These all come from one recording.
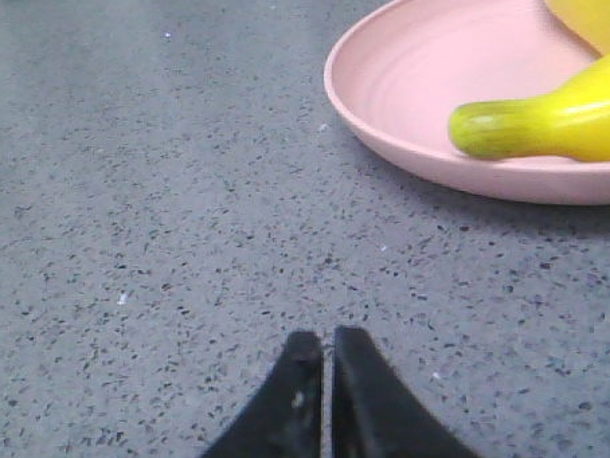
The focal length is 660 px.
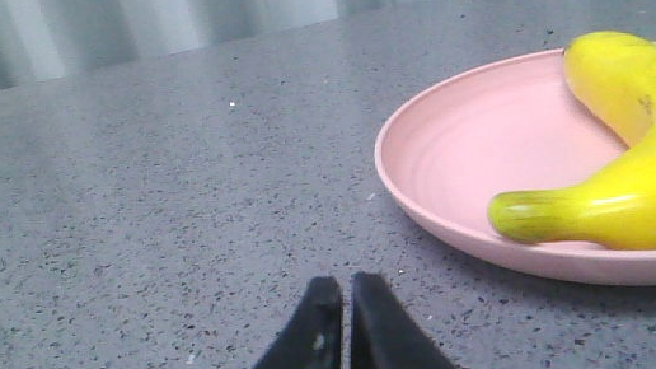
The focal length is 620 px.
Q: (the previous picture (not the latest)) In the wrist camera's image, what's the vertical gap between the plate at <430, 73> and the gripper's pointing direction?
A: 2.7 cm up
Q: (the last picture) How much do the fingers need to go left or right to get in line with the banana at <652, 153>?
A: 10.7 cm right
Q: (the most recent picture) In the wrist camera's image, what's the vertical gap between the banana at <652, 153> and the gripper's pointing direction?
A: 0.3 cm up
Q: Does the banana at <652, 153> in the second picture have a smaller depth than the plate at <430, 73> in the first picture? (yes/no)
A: yes
